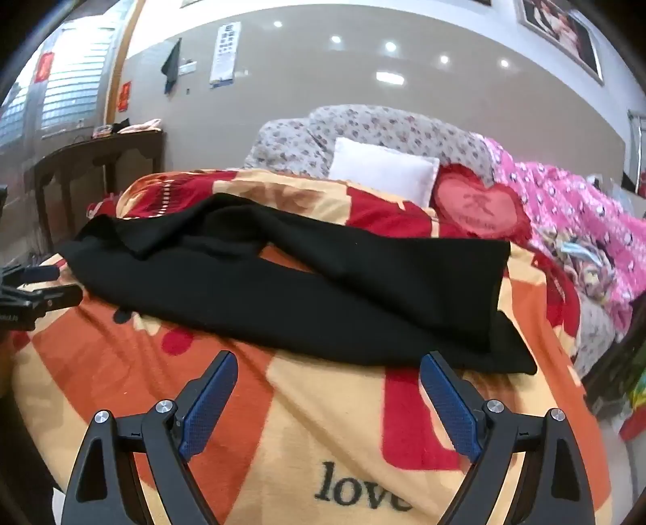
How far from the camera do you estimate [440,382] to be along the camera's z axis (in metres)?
0.09

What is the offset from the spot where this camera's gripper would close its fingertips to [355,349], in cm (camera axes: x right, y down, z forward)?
(2.1, 1.0, 4.9)

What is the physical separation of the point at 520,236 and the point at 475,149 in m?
0.43

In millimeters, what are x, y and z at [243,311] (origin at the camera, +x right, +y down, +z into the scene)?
(-66, 20, 196)

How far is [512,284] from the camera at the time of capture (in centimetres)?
28.4

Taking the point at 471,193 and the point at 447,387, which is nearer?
the point at 447,387

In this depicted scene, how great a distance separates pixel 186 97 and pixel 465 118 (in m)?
1.75

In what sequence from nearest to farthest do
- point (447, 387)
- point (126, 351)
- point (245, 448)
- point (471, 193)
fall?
point (447, 387)
point (245, 448)
point (126, 351)
point (471, 193)

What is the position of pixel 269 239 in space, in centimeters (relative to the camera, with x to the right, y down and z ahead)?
(-7.1, -6.1, 31.0)

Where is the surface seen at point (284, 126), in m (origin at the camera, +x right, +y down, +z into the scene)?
(-0.176, -0.707, 0.924)

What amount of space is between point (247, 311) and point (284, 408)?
0.09m

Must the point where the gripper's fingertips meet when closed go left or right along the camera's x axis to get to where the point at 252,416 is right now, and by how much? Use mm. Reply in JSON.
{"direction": "left", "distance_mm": 45}

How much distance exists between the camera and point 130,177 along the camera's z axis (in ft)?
4.49

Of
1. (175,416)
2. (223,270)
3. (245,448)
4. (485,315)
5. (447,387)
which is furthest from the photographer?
(223,270)

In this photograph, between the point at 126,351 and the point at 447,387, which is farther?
the point at 126,351

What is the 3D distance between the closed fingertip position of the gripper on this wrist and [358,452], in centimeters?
5.8

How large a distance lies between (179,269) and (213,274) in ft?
0.14

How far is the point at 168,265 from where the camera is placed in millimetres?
236

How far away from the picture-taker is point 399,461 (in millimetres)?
115

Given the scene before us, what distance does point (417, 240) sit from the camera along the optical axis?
23.3cm

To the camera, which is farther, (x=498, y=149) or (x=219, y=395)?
(x=498, y=149)

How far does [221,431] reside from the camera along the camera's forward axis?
0.393ft

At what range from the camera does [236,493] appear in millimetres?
89

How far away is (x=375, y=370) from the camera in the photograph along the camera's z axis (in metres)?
0.18

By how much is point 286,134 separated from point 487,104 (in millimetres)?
1123

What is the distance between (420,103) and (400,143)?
0.46 meters

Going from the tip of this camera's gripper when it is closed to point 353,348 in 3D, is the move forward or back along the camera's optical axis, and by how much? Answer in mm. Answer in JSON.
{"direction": "forward", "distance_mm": 50}
